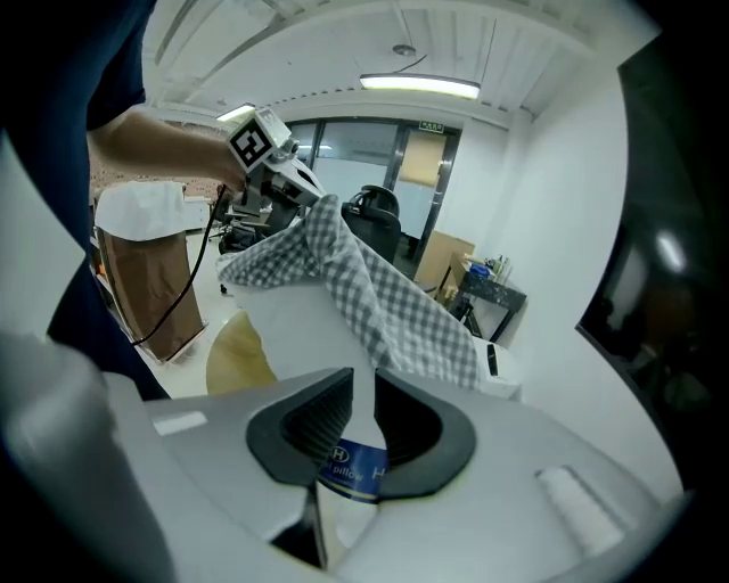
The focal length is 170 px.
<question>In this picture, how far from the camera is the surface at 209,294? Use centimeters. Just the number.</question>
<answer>141.8</answer>
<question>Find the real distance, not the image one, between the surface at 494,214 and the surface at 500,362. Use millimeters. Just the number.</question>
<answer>1708</answer>
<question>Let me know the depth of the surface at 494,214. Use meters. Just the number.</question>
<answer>1.652</answer>
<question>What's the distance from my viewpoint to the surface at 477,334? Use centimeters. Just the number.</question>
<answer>128.1</answer>
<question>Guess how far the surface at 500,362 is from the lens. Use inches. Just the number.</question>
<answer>30.9</answer>
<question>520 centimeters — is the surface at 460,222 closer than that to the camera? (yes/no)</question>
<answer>Yes</answer>
